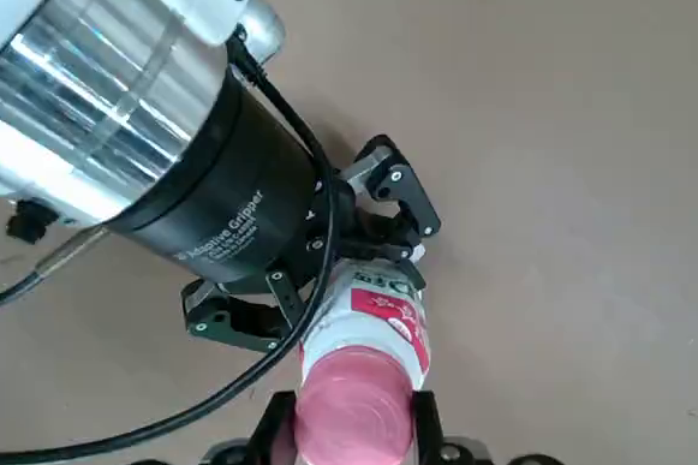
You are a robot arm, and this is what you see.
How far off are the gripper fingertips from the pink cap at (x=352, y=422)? 1.3 centimetres
